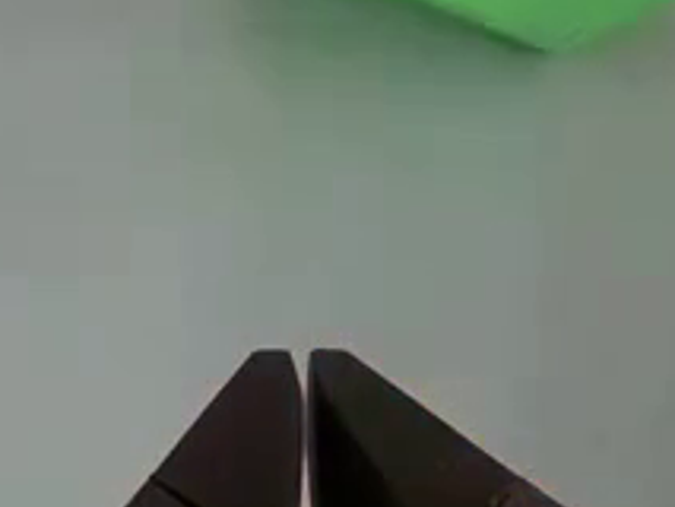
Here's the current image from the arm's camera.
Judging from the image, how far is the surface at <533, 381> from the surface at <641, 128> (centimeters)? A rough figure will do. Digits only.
9
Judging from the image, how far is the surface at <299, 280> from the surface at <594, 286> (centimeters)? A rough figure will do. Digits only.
8
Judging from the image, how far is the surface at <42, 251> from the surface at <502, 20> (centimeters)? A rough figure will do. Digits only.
15
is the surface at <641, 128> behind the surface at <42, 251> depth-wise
Yes
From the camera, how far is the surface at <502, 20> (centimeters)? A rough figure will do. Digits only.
32
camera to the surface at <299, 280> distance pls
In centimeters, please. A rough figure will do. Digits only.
28
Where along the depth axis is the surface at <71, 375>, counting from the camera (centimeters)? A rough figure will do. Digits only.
26
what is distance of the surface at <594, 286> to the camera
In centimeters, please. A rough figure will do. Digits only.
29
